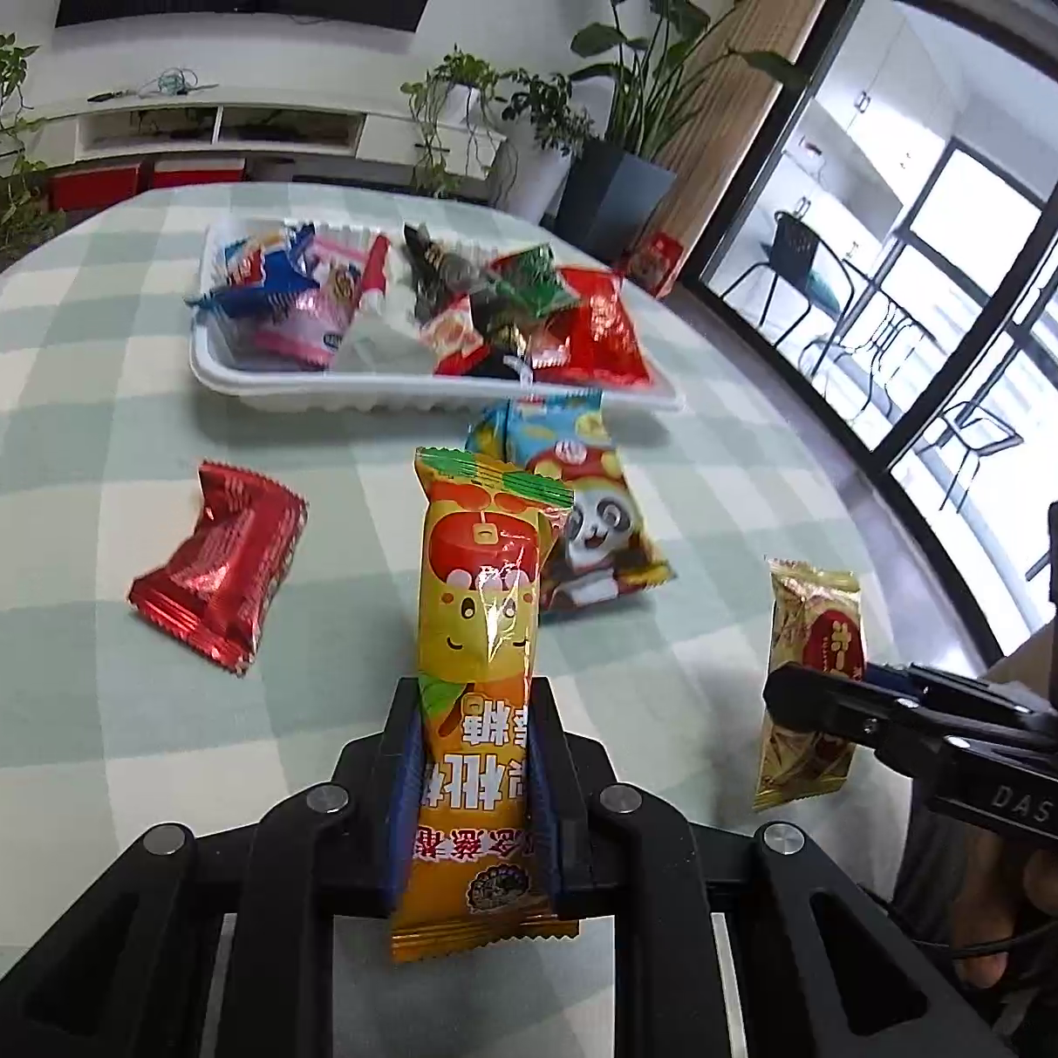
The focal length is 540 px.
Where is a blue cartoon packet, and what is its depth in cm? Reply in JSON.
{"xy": [602, 556], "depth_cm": 21.6}
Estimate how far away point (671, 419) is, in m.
0.39
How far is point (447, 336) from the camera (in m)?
0.28
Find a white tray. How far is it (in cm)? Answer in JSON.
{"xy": [268, 384], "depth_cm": 21.2}
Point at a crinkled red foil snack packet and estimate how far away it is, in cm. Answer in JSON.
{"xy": [209, 596], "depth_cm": 17.0}
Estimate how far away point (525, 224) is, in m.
0.57
